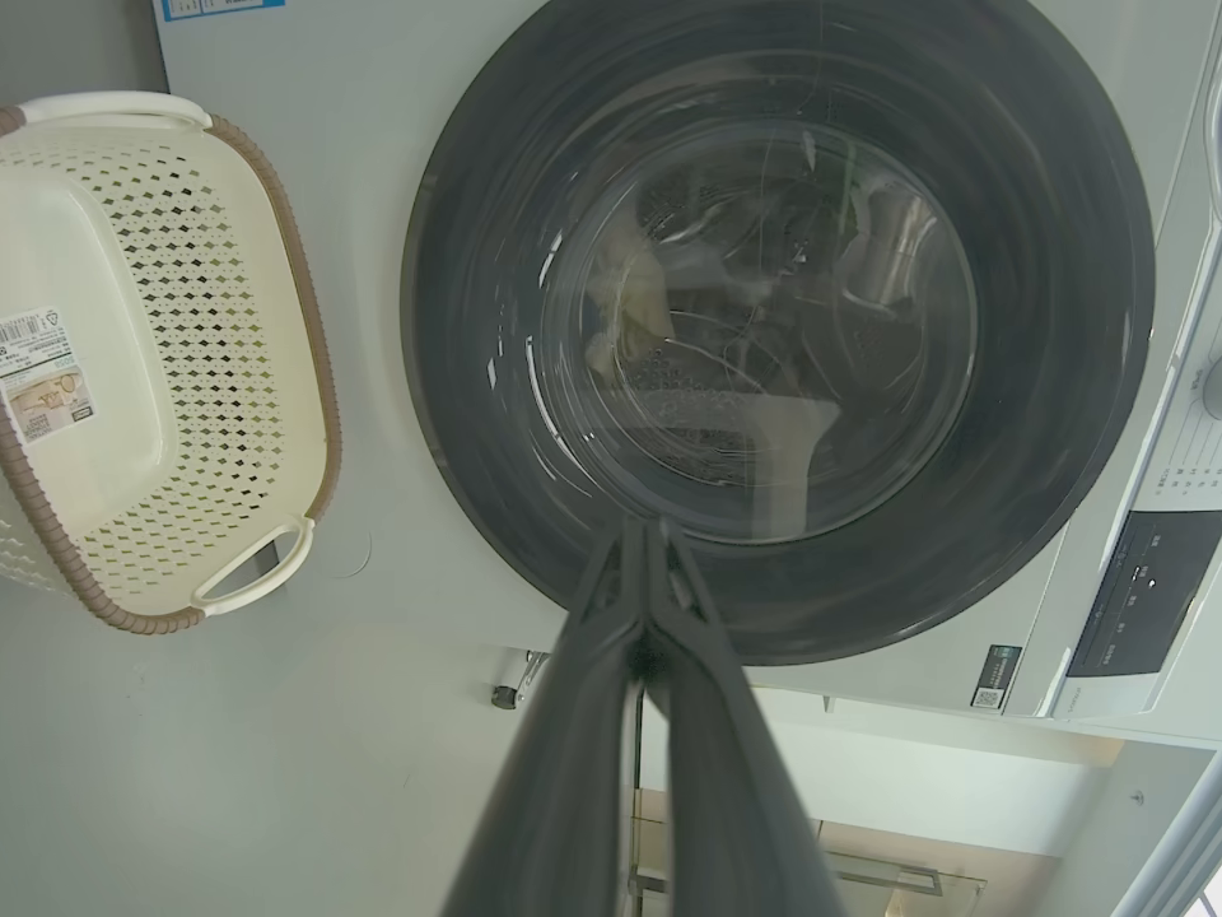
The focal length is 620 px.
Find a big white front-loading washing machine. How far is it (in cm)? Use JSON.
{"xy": [839, 278], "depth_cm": 42.2}
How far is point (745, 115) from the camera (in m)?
0.383
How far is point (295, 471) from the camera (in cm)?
48.2
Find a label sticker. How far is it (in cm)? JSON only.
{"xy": [36, 371], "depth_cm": 39.6}
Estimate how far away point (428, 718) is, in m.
1.041
